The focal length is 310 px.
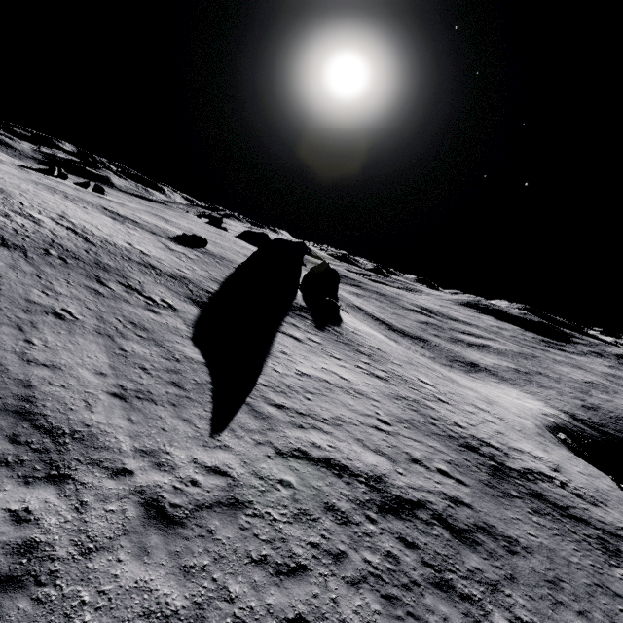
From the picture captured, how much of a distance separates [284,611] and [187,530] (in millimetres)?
2632

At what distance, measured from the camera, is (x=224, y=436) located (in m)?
10.4

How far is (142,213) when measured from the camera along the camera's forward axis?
49.3m

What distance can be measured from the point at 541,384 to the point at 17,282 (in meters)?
97.2

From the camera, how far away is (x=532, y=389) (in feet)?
232

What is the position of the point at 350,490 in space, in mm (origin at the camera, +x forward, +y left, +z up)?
(10164, -1286, -5828)

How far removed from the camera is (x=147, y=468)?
8.15m

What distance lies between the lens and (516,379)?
7575 centimetres

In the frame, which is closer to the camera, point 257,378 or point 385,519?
point 385,519

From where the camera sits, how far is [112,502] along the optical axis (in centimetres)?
696

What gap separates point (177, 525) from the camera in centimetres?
705

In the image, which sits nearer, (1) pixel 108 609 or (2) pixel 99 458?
(1) pixel 108 609

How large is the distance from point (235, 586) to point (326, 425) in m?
7.43

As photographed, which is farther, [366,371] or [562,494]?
[366,371]

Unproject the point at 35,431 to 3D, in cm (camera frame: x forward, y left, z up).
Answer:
(769, 681, -297)

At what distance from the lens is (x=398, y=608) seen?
7.16 meters

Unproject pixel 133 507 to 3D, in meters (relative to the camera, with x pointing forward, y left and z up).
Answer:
(7.05, 4.02, -4.44)

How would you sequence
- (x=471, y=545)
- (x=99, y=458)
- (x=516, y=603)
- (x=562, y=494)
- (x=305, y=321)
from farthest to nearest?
(x=305, y=321) → (x=562, y=494) → (x=471, y=545) → (x=516, y=603) → (x=99, y=458)

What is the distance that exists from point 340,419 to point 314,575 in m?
7.38

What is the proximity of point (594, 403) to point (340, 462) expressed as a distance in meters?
92.9

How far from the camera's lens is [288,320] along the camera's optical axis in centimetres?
2641

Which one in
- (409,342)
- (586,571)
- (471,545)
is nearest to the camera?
(471,545)

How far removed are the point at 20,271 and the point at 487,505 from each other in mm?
21867
